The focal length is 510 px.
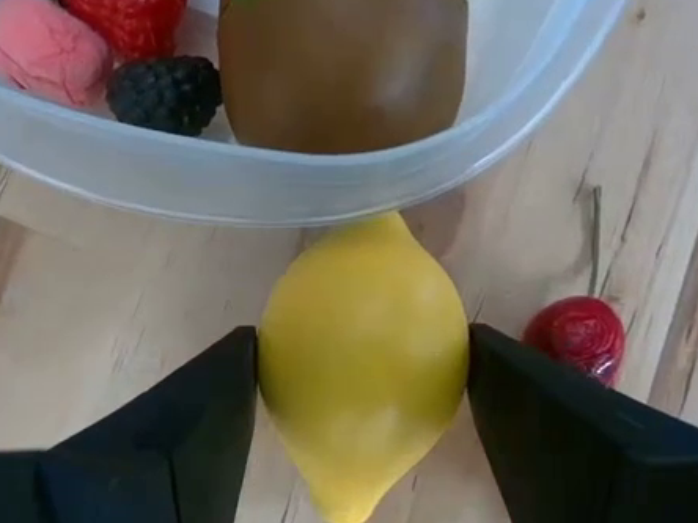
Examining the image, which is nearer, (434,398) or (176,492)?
(176,492)

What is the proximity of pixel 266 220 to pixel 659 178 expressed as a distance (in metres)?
0.11

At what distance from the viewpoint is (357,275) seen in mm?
94

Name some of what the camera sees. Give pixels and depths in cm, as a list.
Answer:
- tupperware (279, 173): 8.2 cm

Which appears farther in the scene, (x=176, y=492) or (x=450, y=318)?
(x=450, y=318)

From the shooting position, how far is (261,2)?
0.286 ft

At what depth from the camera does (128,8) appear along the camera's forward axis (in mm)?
111

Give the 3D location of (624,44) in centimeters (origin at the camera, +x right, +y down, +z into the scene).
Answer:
(7.4, -5.9, 14.2)

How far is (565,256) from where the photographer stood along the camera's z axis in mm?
133

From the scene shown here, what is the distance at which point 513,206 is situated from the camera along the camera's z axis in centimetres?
13.5

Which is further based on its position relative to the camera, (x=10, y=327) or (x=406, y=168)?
(x=10, y=327)

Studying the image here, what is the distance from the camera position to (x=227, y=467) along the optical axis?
80 millimetres

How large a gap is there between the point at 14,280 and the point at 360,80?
10.6 centimetres

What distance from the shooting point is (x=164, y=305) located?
12.9 cm

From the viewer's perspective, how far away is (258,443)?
0.12 m

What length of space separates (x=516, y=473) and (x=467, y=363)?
0.86 inches

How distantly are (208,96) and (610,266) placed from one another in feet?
0.35

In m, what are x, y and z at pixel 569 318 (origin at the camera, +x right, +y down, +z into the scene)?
(0.048, 0.012, 0.115)
